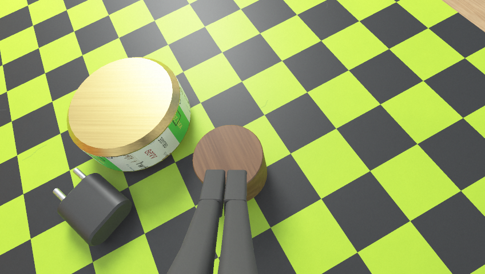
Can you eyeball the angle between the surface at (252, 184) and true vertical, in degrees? 0°.
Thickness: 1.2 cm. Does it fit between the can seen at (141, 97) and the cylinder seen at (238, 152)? Yes.
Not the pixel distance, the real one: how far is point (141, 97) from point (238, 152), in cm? 8.2 cm.
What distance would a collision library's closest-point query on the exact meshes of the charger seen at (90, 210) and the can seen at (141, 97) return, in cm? 0.7 cm.
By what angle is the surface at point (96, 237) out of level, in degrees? 89°.
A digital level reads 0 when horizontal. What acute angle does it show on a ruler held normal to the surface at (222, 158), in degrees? 90°.
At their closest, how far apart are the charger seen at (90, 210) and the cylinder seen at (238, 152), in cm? 5.1 cm.
